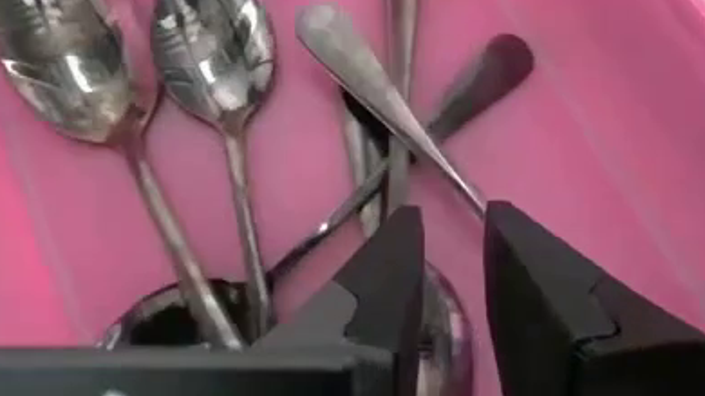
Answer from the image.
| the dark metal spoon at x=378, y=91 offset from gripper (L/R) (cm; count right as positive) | -1.4 |
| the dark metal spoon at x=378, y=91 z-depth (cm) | 18.3 |
